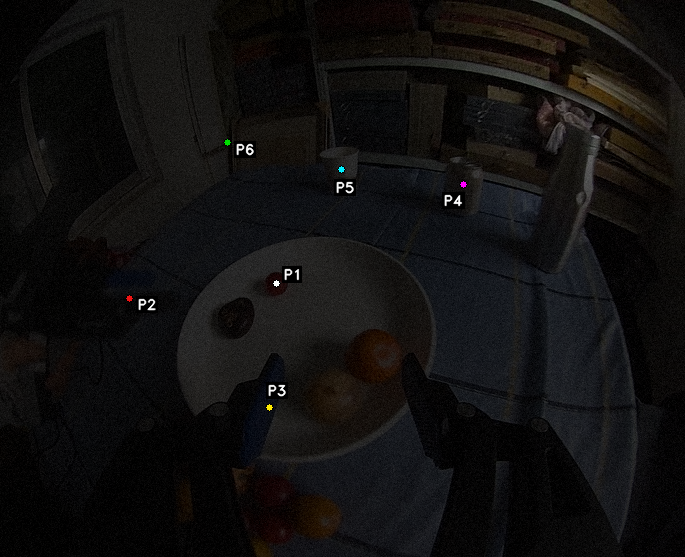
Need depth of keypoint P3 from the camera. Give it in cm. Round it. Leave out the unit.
9
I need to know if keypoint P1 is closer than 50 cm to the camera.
yes
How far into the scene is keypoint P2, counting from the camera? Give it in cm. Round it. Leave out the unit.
15
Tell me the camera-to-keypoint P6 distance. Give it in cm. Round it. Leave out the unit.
136
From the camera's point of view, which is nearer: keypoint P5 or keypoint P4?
keypoint P4
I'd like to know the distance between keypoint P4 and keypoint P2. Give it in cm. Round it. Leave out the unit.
44
